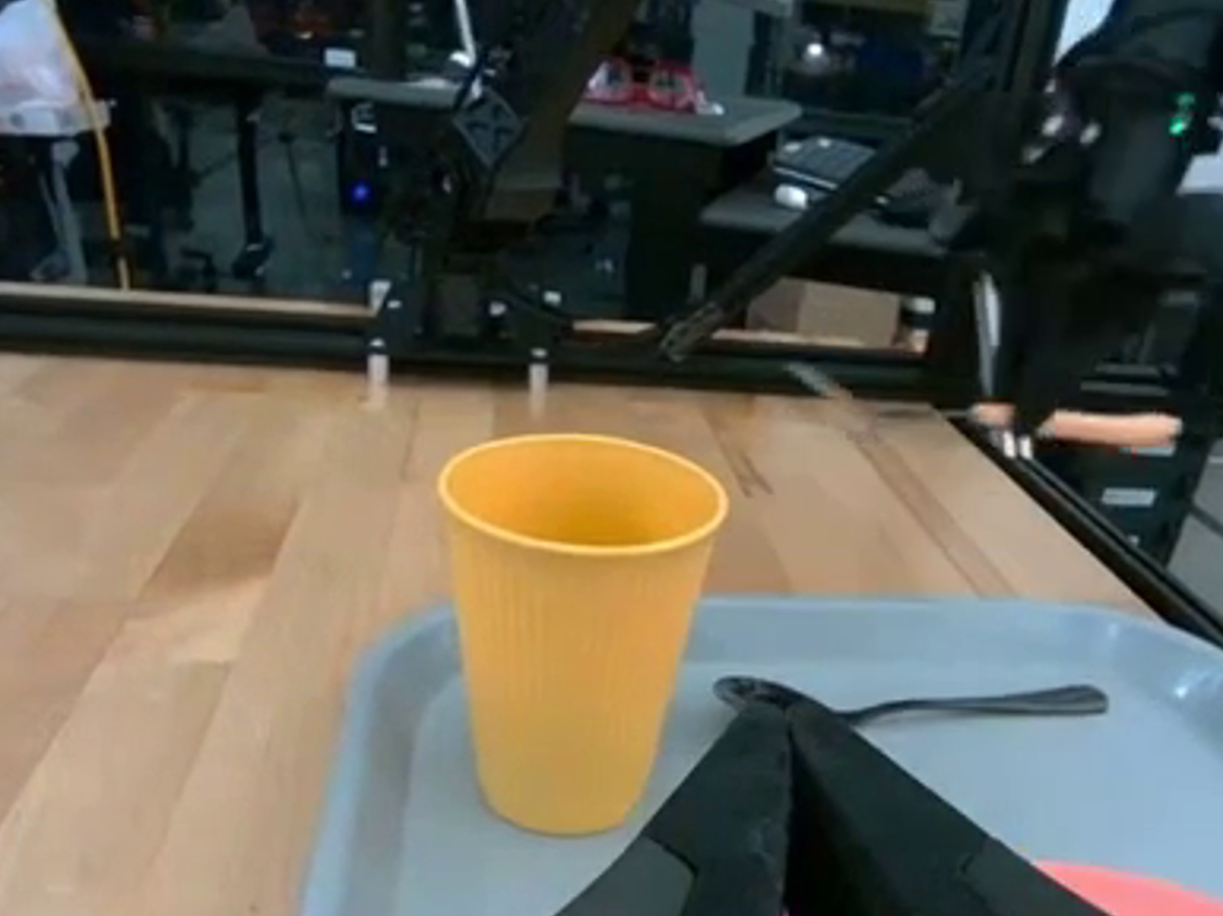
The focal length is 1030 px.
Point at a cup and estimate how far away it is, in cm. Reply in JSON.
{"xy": [587, 515], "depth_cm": 32.7}
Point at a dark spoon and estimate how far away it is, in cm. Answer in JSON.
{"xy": [1024, 705], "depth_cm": 40.9}
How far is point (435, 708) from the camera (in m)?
0.37
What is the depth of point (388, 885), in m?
0.29
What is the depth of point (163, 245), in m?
3.11
